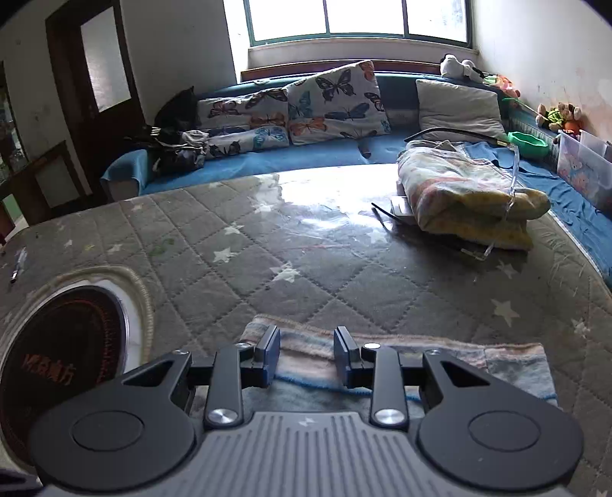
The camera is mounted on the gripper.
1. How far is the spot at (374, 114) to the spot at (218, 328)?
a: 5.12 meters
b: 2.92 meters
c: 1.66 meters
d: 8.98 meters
c
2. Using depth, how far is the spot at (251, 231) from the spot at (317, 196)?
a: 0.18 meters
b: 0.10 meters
b
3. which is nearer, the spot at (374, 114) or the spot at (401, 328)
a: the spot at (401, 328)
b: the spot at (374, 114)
a
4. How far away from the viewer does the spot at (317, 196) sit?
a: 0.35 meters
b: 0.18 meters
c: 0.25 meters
a
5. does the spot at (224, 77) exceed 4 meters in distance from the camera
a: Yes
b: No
b
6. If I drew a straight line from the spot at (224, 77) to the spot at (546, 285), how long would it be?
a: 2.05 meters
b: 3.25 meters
a
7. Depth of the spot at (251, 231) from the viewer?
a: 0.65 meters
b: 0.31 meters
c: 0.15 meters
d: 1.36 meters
b
